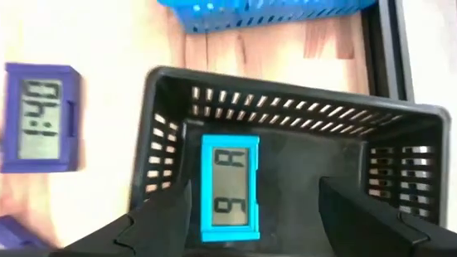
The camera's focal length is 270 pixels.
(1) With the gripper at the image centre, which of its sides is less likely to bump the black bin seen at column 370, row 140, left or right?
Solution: Left.
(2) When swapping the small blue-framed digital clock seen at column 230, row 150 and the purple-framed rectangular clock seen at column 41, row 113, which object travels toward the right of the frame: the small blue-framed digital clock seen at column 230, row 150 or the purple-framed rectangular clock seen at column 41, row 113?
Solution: The purple-framed rectangular clock.
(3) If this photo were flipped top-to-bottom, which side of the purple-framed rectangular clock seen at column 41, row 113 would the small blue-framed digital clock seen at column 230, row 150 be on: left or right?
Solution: Right.
